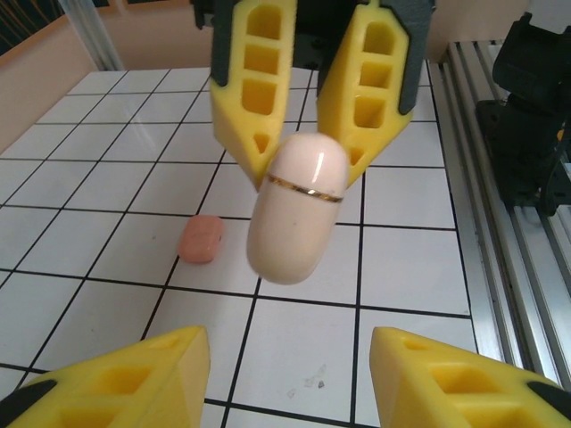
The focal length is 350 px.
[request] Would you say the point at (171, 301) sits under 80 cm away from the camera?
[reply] Yes.
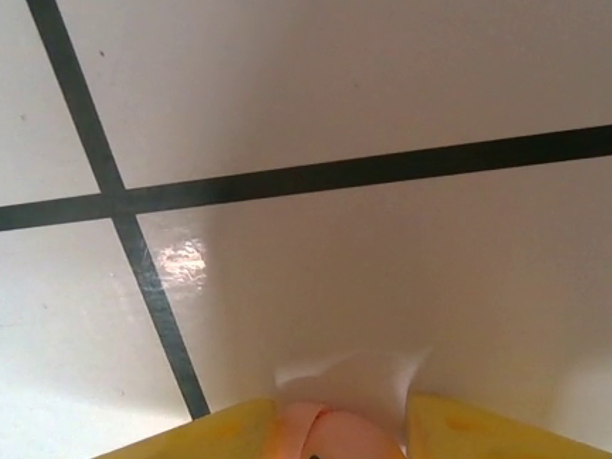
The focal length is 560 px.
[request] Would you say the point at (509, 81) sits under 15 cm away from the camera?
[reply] Yes.
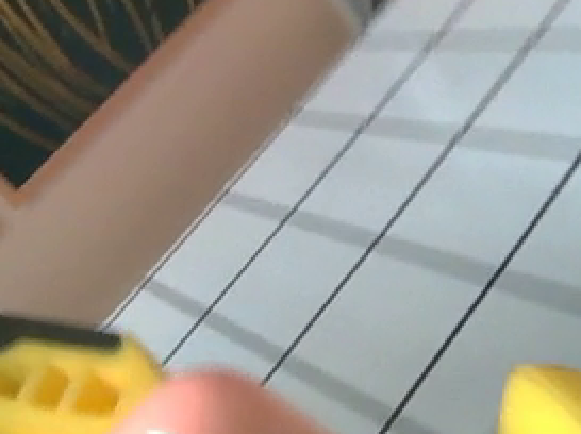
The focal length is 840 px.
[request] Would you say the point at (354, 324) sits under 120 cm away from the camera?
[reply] Yes.
